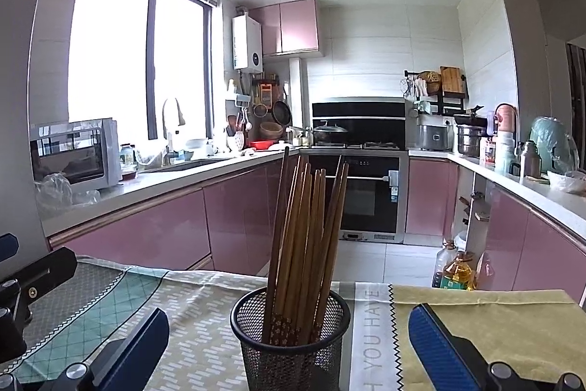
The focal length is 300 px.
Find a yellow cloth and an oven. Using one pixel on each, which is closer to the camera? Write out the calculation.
Yellow cloth: at (508, 328), depth ≈ 27.7 cm
Oven: at (377, 179), depth ≈ 227.7 cm
Depths: 27.7 < 227.7
Closer to the camera: yellow cloth
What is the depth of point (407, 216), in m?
2.30
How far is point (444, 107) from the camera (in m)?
2.33
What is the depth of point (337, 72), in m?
2.60
